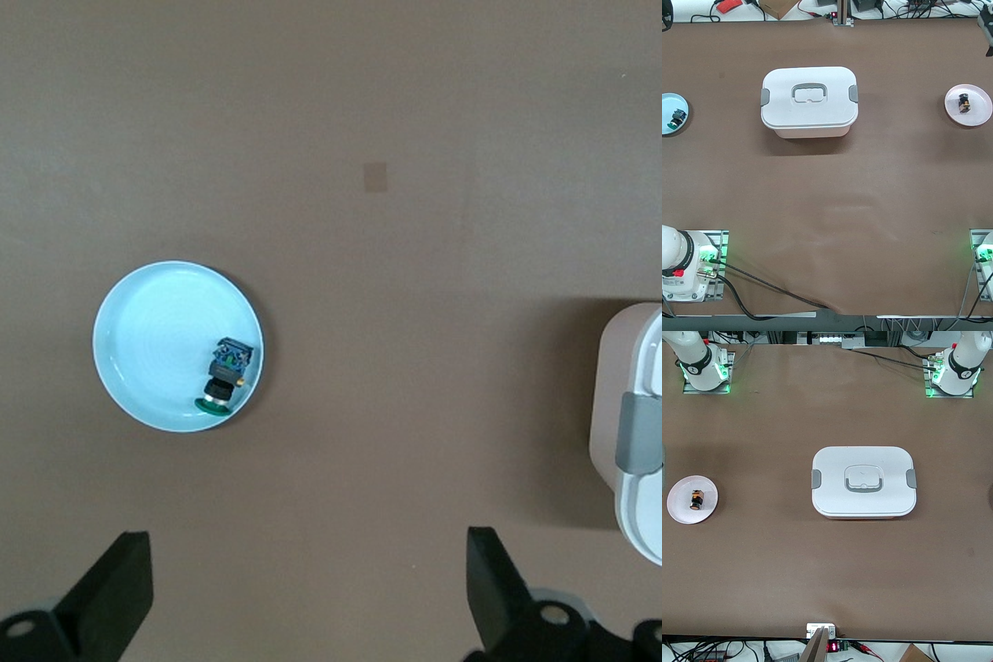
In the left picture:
How broad is the blue plate at pixel [149, 359]? (Unit: cm)
Answer: It's about 18.7 cm across.
